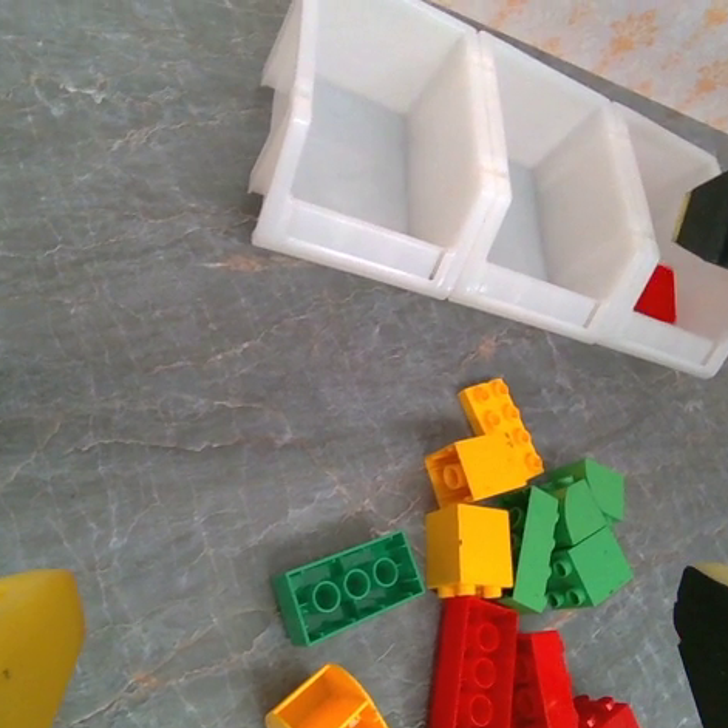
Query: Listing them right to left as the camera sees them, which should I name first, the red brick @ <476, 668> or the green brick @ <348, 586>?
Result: the red brick
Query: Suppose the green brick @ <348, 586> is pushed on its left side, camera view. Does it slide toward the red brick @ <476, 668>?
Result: yes
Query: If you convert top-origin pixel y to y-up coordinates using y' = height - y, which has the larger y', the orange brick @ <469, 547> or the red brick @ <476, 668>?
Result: the orange brick
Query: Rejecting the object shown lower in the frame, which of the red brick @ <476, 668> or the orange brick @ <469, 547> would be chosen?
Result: the orange brick
